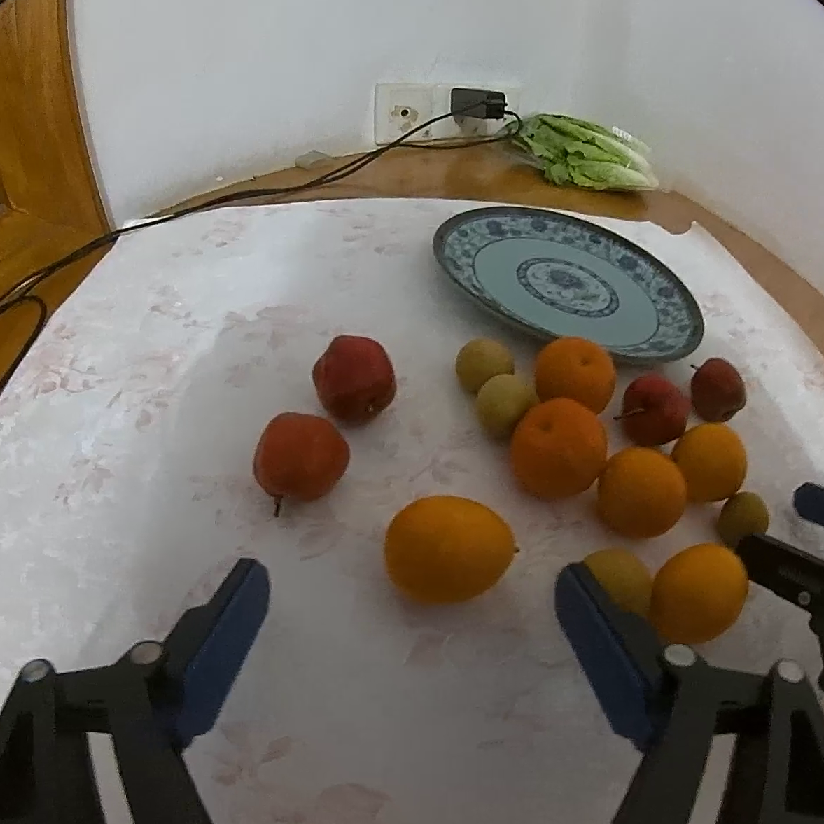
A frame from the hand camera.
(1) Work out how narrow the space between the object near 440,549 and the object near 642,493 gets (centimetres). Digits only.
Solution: 4
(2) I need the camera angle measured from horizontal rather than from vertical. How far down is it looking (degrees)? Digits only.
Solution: 48
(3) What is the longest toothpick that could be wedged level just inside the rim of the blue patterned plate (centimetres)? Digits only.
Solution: 16
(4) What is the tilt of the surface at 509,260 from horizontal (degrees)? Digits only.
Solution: 2
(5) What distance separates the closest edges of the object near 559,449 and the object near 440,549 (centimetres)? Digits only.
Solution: 3
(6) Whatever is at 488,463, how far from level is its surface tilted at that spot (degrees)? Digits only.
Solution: 0
